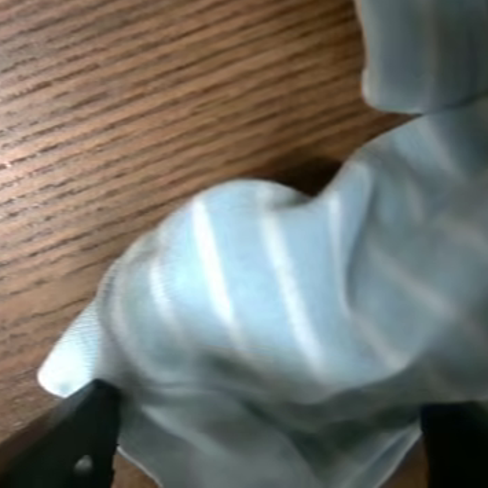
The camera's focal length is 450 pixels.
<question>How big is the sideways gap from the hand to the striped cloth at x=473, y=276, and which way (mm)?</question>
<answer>Just about 37 millimeters to the right.</answer>
